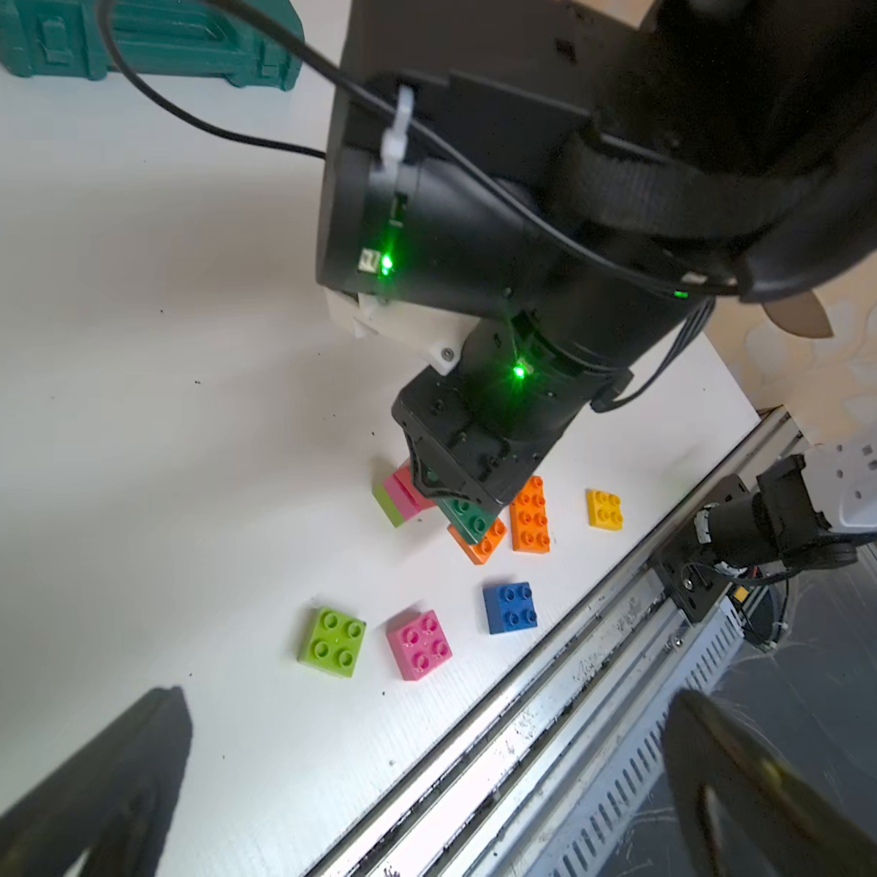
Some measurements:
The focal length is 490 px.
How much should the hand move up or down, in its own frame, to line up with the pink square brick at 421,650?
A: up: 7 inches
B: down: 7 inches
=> B
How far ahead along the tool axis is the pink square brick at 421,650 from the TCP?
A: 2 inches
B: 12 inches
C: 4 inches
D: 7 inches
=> D
